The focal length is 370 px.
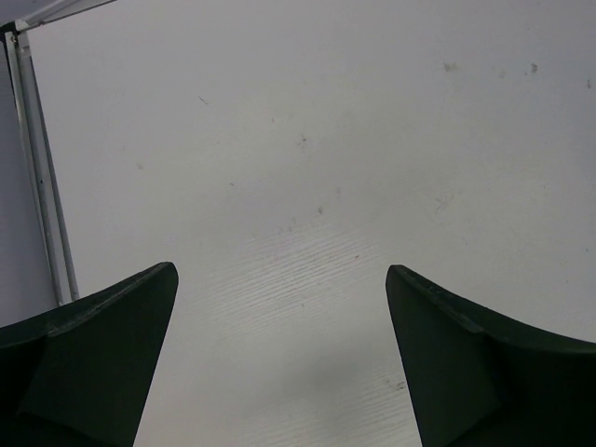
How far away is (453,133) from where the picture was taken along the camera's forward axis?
402 mm

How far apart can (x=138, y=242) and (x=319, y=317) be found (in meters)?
0.214

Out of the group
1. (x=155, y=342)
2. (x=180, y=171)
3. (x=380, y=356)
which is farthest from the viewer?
(x=180, y=171)

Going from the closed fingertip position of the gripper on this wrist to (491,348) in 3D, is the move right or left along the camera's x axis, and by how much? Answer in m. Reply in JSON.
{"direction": "right", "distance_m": 0.044}

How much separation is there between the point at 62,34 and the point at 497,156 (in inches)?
22.12

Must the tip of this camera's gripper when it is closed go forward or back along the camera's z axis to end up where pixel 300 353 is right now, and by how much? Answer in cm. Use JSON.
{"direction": "forward", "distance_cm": 21.1}

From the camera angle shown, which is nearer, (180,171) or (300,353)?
(300,353)

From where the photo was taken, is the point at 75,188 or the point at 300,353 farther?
the point at 75,188

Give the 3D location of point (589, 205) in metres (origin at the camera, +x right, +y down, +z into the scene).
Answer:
(0.305, -0.025, 0.373)

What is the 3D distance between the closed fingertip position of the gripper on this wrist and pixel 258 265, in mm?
238

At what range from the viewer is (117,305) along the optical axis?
0.336 feet

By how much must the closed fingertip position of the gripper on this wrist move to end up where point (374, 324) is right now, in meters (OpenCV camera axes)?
(0.086, 0.078, 0.212)

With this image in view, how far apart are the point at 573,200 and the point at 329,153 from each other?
0.260 metres

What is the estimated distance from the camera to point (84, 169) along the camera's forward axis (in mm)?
426

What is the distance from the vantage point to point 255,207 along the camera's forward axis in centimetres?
39.9

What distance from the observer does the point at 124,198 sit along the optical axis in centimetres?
41.3

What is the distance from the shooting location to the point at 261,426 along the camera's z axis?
34.7 cm

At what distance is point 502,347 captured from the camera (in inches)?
2.66

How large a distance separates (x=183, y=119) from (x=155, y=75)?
75mm

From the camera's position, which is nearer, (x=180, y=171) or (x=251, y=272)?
(x=251, y=272)

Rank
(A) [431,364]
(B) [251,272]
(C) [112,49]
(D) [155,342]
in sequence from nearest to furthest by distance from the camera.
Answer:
1. (A) [431,364]
2. (D) [155,342]
3. (B) [251,272]
4. (C) [112,49]

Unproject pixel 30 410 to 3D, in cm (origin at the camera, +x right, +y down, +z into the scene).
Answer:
(-5.1, 3.5, 6.9)

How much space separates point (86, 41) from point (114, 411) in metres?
0.523

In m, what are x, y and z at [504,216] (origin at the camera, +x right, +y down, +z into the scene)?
(0.219, -0.013, 0.376)

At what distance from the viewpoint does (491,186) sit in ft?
1.261

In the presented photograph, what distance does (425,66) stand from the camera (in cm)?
42.4

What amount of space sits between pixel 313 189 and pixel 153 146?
196 mm
